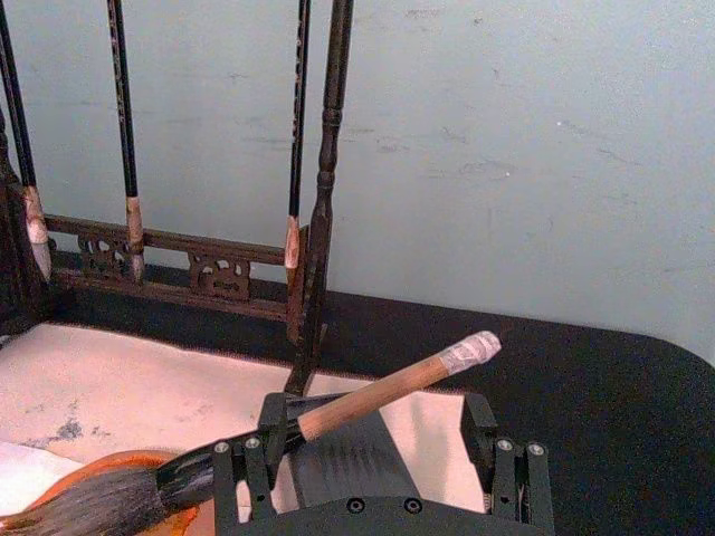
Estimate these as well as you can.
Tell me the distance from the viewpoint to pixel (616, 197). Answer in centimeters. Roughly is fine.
43cm
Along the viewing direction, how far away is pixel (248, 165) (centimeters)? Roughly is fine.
47cm
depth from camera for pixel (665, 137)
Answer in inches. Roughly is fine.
16in
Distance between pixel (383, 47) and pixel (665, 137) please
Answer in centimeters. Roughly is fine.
27cm
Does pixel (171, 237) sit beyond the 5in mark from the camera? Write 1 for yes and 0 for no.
1
